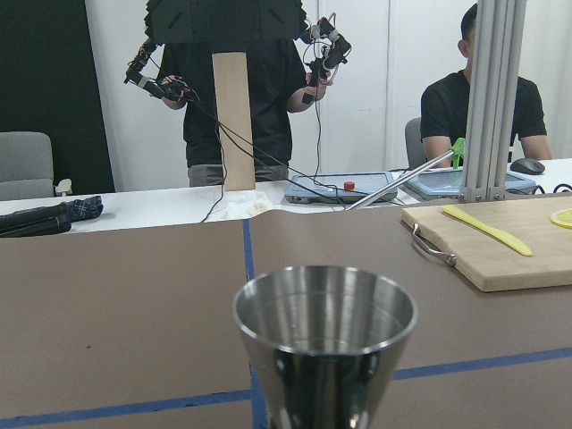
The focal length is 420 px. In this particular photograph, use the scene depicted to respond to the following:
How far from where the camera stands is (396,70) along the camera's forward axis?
98.55 inches

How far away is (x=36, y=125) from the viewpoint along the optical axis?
7.116ft

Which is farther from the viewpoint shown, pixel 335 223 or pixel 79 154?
pixel 79 154

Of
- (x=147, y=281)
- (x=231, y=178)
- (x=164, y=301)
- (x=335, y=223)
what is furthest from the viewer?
(x=231, y=178)

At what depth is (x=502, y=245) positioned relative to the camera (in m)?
0.481

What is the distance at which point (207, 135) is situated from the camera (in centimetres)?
154.1

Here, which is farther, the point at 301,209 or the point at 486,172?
the point at 301,209

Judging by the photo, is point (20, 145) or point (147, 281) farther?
point (20, 145)

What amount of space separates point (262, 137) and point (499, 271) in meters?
1.229

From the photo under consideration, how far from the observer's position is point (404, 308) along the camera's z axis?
0.571 feet

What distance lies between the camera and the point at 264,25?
1141 mm

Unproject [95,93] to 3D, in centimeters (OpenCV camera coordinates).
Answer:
(-100.4, -64.9, 218.0)

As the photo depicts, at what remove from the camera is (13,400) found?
30.4 centimetres

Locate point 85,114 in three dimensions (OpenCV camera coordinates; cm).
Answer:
(-106.5, -54.0, 219.8)

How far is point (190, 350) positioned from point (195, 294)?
0.100 m

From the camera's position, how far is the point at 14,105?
2.127 meters

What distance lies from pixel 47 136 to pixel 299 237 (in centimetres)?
205.7

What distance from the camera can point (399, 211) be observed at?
2.195 feet

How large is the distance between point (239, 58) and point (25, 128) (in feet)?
5.202

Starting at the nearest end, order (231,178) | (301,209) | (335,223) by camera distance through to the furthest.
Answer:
1. (335,223)
2. (301,209)
3. (231,178)

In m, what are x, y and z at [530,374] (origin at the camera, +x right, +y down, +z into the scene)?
(0.178, 0.116, 0.302)

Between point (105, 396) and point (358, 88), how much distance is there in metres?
2.456

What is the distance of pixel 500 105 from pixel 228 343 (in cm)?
54.8
